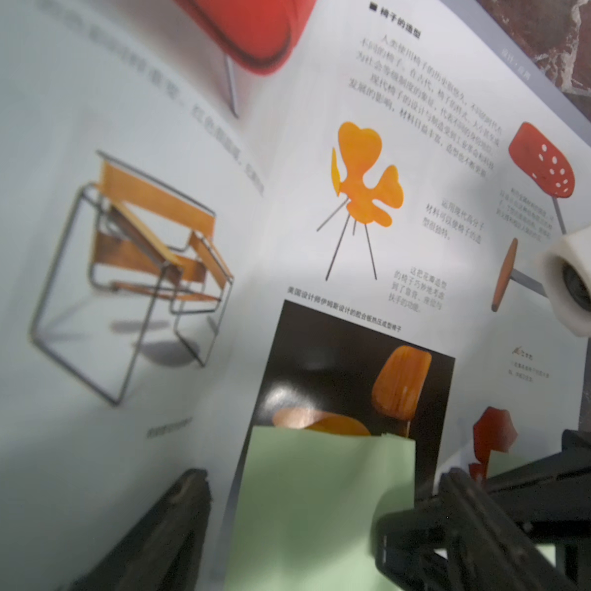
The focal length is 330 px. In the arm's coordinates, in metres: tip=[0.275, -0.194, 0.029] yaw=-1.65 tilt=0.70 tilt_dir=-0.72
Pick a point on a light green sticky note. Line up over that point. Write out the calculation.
Light green sticky note: at (321, 511)
Going straight down, the gripper lands at: (303, 461)
Offset right in the image ≈ 0.005 m
Offset up in the image ≈ -0.016 m
Image right, in the arm's axes = (cos(yaw), sin(yaw)) = (cos(-1.65), sin(-1.65)) = (-0.079, -0.997)
Image up, in the arm's axes = (-sin(yaw), cos(yaw)) = (0.997, -0.079)
Move = offset right * image right + offset up * image up = 0.005 * (-0.079, -0.997) + (-0.016) * (0.997, -0.079) = (-0.016, -0.004) m
Target = tip + move = (0.275, -0.194) + (-0.016, -0.004) = (0.259, -0.198) m
Distance to move = sqrt((-0.016)^2 + (-0.004)^2) = 0.016 m
Lined up already (within 0.02 m)? 0.016 < 0.02, so yes
